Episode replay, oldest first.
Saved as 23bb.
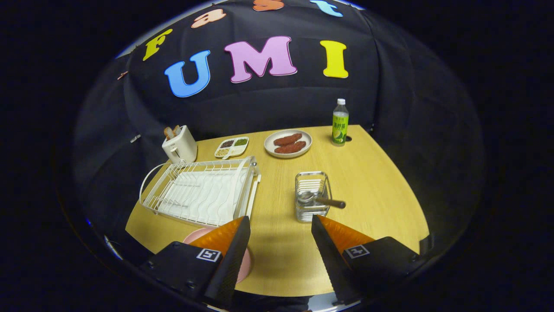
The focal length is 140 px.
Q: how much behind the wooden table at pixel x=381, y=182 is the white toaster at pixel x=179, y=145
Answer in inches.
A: 5.7
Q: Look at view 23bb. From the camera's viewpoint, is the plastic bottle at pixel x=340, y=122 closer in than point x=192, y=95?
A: Yes.
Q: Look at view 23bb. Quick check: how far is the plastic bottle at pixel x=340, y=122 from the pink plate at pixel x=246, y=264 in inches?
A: 22.5
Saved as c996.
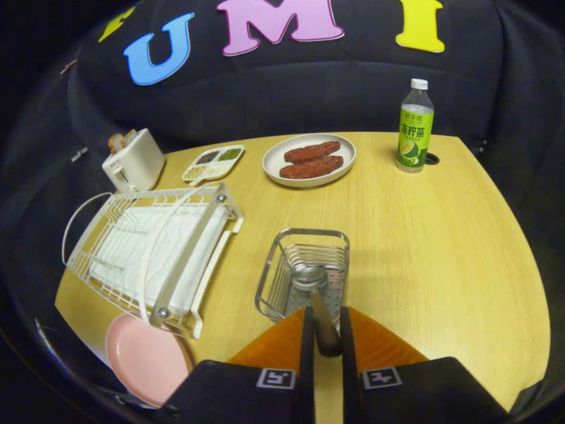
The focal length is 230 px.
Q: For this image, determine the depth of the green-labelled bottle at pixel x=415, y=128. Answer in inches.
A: 12.6
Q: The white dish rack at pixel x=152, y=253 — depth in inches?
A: 15.2
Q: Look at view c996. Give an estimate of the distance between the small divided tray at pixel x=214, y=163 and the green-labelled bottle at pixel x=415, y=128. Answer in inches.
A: 18.6
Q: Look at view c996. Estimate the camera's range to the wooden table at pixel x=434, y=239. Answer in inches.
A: 10.6
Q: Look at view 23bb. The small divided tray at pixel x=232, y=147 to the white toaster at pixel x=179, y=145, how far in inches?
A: 9.9
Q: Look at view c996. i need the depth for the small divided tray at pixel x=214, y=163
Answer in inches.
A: 22.2
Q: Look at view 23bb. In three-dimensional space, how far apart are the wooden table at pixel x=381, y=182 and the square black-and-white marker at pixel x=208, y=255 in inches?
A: 18.8
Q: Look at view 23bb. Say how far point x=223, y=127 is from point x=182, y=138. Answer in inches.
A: 11.9
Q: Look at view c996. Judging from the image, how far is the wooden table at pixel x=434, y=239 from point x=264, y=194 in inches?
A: 12.4
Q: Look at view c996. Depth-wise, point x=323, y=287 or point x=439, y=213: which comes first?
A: point x=323, y=287
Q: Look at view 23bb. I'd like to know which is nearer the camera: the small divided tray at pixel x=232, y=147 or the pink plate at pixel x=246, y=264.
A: pink plate
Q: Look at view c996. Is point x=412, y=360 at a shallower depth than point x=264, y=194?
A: Yes.
